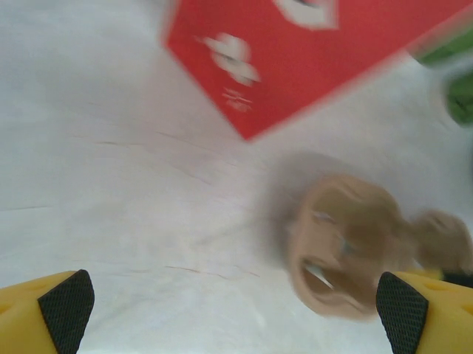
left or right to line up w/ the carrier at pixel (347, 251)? right
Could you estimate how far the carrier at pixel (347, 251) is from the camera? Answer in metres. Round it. 0.27 m
